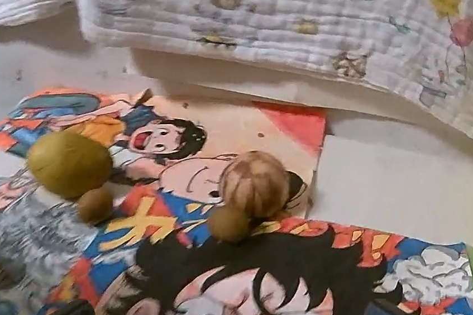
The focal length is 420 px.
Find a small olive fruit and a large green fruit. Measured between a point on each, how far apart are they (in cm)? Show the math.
Small olive fruit: pixel (94, 204), depth ≈ 29.2 cm
Large green fruit: pixel (68, 167), depth ≈ 30.2 cm
Gap in the image plane ≈ 3.8 cm
Depth gap = 30.2 - 29.2 = 1.0 cm
Total distance = sqrt(gap in the image plane^2 + depth gap^2) = sqrt(3.8^2 + 1.0^2) = 3.9 cm
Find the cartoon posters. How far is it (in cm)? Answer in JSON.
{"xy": [421, 281], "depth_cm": 25.4}
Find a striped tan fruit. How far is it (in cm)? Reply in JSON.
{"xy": [253, 184], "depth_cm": 28.8}
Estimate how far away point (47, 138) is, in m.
0.31
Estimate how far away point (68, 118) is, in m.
0.44
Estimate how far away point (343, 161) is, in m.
0.38
